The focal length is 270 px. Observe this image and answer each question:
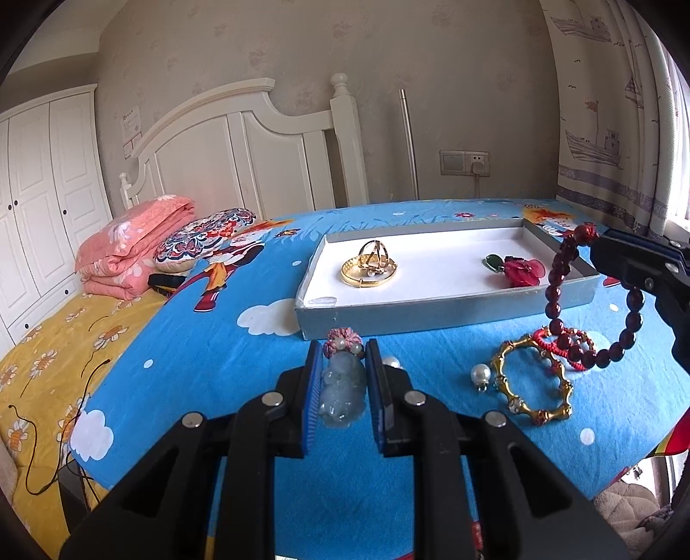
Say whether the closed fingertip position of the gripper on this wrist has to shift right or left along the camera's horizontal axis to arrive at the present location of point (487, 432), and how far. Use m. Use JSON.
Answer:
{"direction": "right", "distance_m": 0.041}

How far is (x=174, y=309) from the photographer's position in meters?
0.30

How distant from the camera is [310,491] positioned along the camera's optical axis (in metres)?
0.11

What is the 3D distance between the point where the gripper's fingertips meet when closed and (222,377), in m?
0.12

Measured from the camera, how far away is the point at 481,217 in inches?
16.73

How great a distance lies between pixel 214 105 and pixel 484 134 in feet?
3.42

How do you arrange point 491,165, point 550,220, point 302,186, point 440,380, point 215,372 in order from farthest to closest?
point 302,186 > point 491,165 > point 550,220 > point 215,372 > point 440,380

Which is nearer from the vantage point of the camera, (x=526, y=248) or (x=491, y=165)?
(x=526, y=248)

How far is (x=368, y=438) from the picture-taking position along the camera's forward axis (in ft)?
0.44

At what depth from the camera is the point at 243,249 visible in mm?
432

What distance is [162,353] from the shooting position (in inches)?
8.71

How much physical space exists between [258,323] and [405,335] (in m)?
0.14

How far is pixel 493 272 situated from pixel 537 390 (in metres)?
0.16

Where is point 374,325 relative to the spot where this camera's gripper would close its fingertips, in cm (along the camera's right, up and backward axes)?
(2.4, 0.3, -7.2)

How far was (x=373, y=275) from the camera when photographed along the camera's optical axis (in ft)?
0.94

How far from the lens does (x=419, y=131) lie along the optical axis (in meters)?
0.76

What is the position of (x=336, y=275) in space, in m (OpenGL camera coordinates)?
(-0.008, 0.009, -0.300)

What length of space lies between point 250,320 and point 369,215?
333 mm

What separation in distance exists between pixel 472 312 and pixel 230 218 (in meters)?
0.75

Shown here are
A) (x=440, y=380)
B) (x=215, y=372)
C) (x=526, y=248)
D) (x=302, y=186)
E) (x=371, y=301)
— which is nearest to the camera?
(x=440, y=380)

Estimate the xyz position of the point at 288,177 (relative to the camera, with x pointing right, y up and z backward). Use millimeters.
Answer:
(-206, 394, -921)

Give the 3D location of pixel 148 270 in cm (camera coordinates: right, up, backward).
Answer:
(-73.8, 4.9, -80.9)

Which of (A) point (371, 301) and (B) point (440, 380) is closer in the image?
(B) point (440, 380)

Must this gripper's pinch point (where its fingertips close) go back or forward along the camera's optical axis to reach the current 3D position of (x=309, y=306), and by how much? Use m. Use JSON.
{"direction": "forward", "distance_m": 0.069}

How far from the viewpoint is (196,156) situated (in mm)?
970

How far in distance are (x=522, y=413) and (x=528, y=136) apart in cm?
93.4

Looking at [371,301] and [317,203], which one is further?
[317,203]
